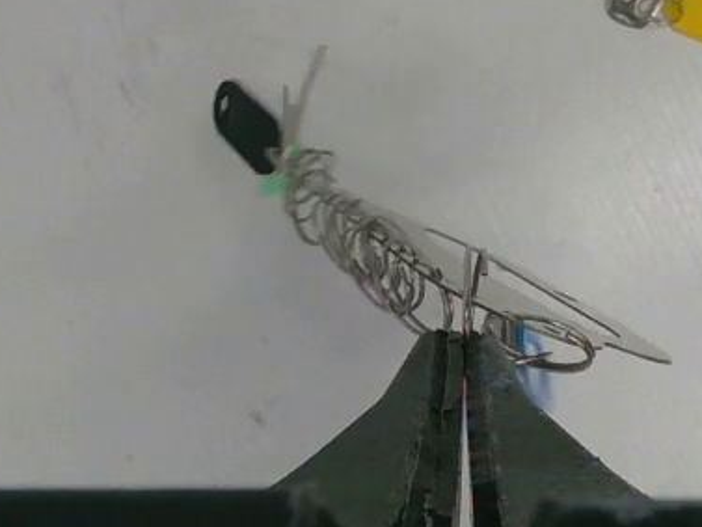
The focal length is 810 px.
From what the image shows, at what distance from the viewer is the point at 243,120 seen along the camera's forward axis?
378 mm

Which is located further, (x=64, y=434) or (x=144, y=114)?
(x=64, y=434)

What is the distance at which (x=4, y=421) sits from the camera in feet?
1.409

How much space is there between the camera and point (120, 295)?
40.5cm

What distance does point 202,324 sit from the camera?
1.302 ft

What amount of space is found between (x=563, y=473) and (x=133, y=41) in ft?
1.156

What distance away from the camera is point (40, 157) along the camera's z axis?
1.335 feet

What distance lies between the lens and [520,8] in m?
0.342

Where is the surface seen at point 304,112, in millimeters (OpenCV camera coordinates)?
(-20, -68, 372)

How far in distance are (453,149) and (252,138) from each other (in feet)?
0.303

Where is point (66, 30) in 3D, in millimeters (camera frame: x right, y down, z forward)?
(-130, -108, 396)

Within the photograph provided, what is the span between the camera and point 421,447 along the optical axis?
91 millimetres

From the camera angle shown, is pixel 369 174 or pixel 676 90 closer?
pixel 676 90

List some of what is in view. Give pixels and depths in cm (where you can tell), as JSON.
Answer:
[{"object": "keyring", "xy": [552, 323]}, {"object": "black-headed key", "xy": [246, 121], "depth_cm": 37.8}]

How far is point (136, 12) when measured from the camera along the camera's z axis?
38.6cm

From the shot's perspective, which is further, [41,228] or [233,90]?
[41,228]

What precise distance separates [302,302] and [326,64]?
0.109m

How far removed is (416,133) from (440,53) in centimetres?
3.7
